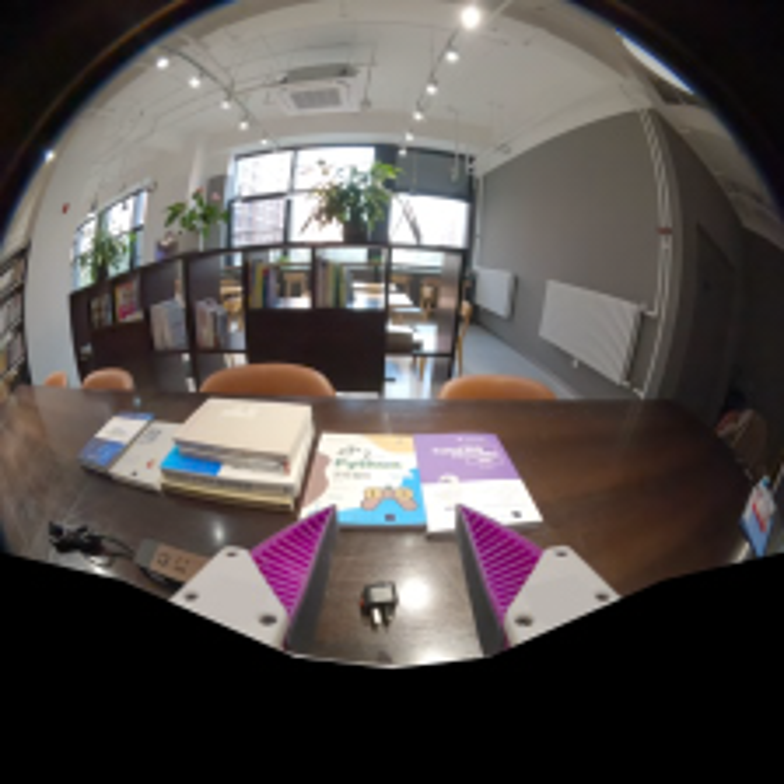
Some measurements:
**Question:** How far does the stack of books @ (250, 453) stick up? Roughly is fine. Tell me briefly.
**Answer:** I'd say 92 millimetres.

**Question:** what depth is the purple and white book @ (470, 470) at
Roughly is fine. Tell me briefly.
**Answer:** I'd say 553 millimetres.

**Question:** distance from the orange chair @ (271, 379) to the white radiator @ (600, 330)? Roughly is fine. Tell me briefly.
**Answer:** Around 2789 millimetres, point to point.

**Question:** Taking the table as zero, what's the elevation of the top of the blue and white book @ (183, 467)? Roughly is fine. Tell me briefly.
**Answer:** Its top is 52 millimetres up.

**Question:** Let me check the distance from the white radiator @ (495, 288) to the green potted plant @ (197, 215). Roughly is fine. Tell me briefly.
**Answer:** It's about 4417 millimetres.

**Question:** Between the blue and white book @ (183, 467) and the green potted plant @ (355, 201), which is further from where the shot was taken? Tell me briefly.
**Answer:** The green potted plant is farther.

